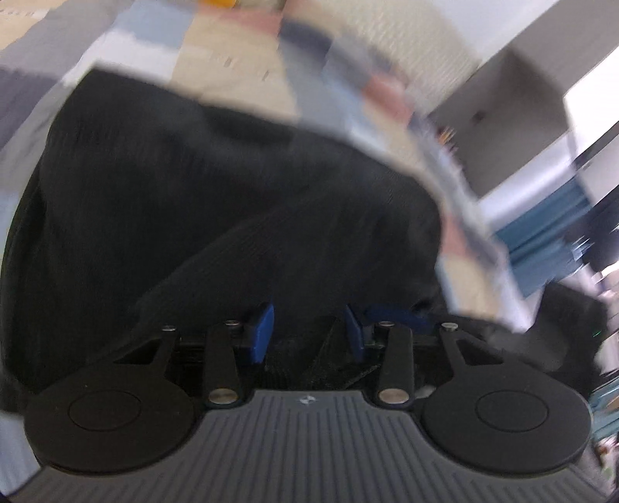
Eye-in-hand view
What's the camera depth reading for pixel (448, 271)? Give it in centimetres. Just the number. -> 58.9
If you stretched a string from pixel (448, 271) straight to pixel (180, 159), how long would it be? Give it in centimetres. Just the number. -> 57.0
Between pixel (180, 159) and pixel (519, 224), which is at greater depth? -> pixel (519, 224)
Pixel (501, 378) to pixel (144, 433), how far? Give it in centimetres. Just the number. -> 8.8
